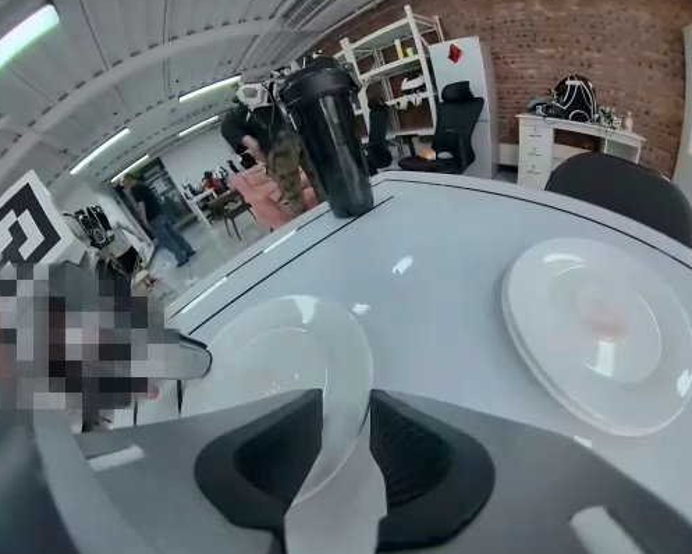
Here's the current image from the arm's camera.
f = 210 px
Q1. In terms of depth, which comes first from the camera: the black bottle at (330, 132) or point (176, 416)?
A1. point (176, 416)

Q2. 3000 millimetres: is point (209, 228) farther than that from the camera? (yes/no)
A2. yes

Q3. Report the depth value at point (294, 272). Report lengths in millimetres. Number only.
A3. 241

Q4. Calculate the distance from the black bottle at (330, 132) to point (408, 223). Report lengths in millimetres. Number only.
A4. 143

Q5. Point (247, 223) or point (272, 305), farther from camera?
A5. point (247, 223)

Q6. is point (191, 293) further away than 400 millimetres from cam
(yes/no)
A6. no

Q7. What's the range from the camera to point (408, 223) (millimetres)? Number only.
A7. 247

